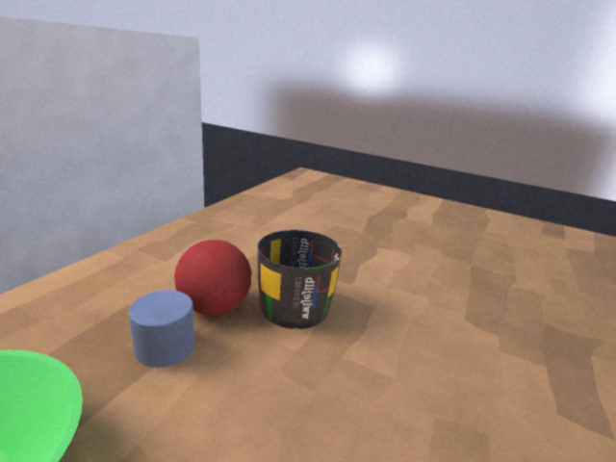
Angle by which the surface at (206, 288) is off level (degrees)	75
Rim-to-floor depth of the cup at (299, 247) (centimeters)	6
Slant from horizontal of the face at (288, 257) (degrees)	86
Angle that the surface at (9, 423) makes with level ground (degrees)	43
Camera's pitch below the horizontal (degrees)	24
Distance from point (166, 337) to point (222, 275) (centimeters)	6
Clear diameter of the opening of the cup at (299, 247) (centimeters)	7
